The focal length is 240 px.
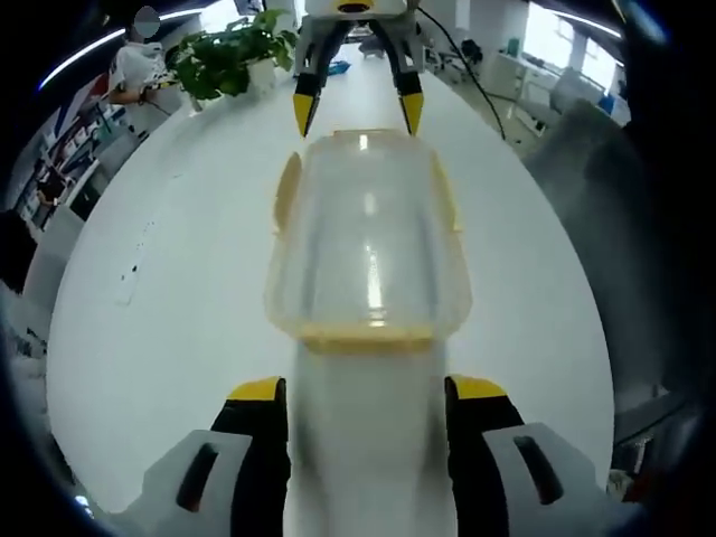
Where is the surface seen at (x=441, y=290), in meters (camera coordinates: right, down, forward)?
(0.064, 0.019, 0.191)

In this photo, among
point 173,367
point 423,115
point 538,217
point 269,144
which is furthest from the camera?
point 423,115

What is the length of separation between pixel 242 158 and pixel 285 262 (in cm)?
23.6

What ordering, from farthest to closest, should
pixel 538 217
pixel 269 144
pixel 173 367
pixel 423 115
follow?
pixel 423 115
pixel 269 144
pixel 538 217
pixel 173 367

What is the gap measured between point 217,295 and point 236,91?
57.9cm

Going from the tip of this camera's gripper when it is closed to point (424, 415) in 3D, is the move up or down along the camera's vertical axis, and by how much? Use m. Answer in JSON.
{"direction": "down", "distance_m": 0.057}

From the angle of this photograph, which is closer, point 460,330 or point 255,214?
point 460,330

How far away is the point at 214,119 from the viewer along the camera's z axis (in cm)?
46.0

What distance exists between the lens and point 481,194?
25.0 cm

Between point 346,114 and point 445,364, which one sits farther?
point 346,114

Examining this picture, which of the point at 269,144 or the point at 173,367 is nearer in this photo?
the point at 173,367

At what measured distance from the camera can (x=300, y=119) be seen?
0.20m

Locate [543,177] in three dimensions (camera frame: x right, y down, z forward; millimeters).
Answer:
(285, -144, 280)

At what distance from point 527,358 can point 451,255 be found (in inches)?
4.65

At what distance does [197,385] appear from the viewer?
0.506 ft

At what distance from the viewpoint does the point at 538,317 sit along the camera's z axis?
0.17 meters

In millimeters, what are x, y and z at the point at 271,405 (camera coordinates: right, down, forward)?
(-40, 59, 84)

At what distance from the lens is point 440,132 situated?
1.066 ft

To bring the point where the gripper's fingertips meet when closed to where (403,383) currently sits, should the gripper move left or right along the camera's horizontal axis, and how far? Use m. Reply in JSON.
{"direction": "right", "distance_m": 0.030}

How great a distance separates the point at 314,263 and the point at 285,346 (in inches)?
3.02

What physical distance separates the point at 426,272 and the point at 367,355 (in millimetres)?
86

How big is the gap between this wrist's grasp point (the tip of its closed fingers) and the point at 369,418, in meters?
0.06

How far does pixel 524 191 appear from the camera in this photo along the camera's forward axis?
0.26 metres

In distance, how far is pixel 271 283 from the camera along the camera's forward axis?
0.20 m

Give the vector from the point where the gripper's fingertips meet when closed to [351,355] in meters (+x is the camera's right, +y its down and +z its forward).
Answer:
(-0.007, 0.015, 0.044)

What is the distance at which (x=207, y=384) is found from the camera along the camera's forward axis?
6.13 inches

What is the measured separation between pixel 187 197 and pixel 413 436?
41.5 centimetres
